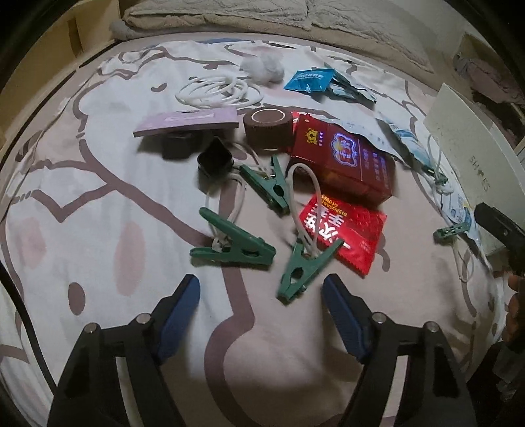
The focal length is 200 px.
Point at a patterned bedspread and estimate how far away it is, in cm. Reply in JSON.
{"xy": [98, 197], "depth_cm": 12.9}
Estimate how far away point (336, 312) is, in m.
0.092
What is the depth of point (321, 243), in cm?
13.0
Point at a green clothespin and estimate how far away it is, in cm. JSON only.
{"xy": [305, 266], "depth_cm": 12.0}
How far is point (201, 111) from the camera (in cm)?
18.2
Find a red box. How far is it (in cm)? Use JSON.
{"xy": [344, 157], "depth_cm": 14.1}
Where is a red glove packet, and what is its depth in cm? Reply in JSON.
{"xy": [344, 235], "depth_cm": 13.3}
